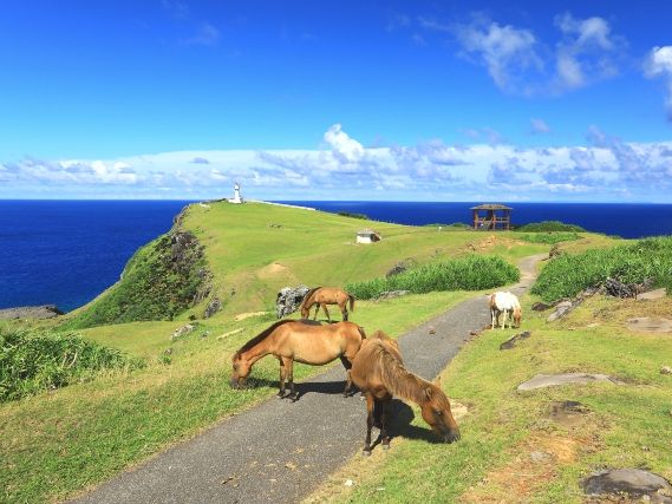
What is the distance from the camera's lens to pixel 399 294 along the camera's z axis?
39.7m

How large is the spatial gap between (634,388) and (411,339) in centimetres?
1090

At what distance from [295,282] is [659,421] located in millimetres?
54840

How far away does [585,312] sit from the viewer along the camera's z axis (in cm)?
2437

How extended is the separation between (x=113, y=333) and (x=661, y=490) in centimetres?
4301

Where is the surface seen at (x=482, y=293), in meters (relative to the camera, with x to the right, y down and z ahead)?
(11.43, 3.25, 38.49)

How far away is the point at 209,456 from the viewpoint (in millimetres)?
11705

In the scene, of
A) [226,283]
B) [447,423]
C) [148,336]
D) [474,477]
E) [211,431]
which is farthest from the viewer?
[226,283]

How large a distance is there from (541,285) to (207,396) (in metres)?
27.9

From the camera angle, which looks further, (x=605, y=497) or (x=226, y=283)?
(x=226, y=283)

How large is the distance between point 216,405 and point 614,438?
33.9 ft

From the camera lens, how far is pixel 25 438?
12.4m

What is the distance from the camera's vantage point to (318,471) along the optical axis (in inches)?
430

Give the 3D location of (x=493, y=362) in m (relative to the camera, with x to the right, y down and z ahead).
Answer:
(5.72, 4.06, 17.96)

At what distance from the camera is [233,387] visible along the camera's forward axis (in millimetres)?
15940

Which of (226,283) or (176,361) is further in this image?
(226,283)

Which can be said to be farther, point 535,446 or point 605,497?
point 535,446

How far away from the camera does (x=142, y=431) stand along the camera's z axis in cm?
1297

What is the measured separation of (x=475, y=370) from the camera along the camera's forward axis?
1768cm

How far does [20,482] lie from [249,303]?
49.7 m

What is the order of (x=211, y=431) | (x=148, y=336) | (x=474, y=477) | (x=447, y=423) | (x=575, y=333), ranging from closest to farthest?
(x=474, y=477) < (x=447, y=423) < (x=211, y=431) < (x=575, y=333) < (x=148, y=336)

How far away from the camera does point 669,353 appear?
17.0 metres

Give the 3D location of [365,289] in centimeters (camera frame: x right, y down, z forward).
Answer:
(262, 339, 4362)
